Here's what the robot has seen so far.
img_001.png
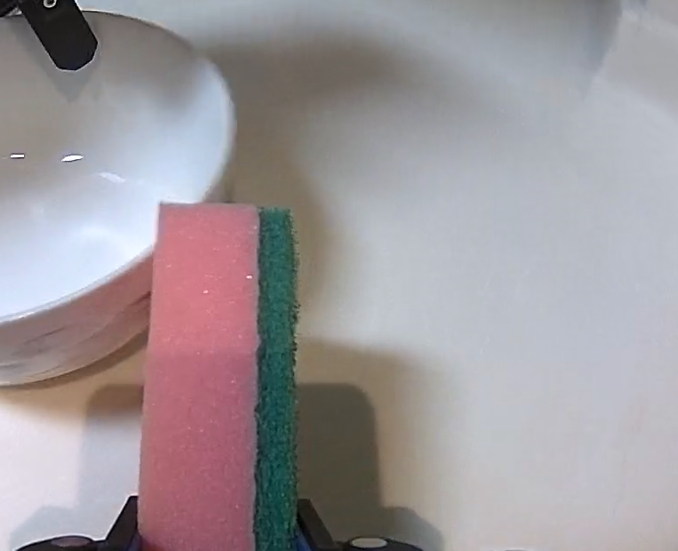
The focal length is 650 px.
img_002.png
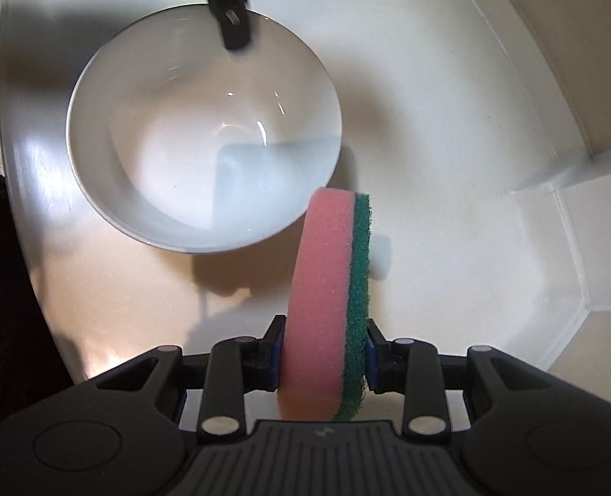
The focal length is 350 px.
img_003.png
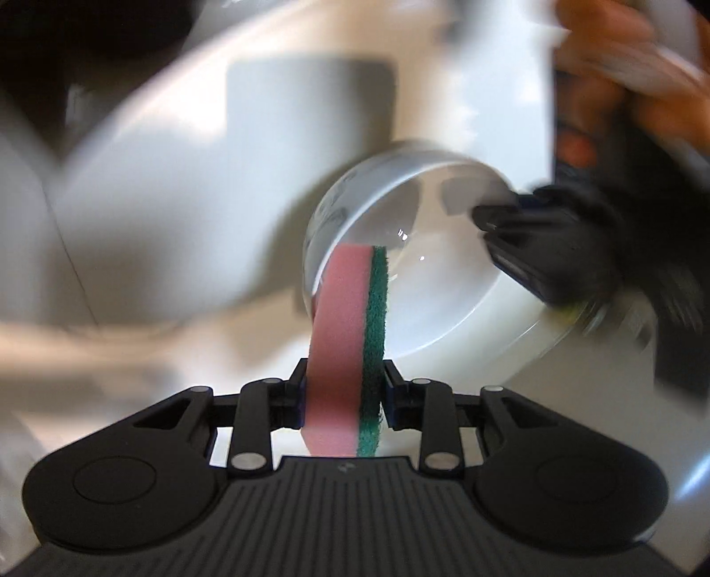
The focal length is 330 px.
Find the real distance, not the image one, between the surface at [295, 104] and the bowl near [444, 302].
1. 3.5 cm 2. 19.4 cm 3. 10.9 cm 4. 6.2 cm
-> 2. 19.4 cm
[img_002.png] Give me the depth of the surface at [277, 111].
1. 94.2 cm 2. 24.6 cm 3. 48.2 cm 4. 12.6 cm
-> 2. 24.6 cm
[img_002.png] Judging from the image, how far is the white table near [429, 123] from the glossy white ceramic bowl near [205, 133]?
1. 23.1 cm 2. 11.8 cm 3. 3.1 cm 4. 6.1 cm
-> 1. 23.1 cm
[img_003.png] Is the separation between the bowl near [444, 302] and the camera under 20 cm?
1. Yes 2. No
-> 2. No
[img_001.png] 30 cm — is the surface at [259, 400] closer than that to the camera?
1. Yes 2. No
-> 1. Yes
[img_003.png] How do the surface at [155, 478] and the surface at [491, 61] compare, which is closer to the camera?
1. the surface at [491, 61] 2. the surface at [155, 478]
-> 2. the surface at [155, 478]
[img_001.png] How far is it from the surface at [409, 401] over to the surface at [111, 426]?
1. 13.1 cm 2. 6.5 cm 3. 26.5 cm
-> 1. 13.1 cm
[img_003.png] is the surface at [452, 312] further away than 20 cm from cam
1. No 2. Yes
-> 2. Yes
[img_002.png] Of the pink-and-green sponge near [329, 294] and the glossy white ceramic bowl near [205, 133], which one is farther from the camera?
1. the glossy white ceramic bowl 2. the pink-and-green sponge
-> 1. the glossy white ceramic bowl
